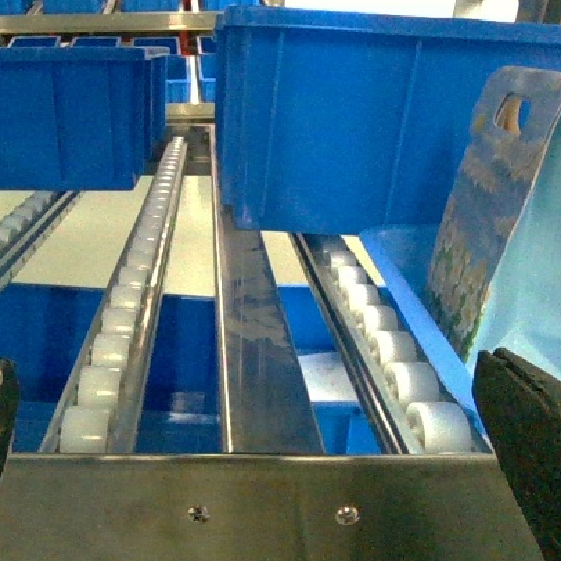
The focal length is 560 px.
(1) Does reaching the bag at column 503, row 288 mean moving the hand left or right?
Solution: Right.
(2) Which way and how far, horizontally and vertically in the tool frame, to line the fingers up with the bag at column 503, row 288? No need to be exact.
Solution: Right 14 cm; down 9 cm.
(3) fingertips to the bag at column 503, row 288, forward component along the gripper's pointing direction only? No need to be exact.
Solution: 15 cm.
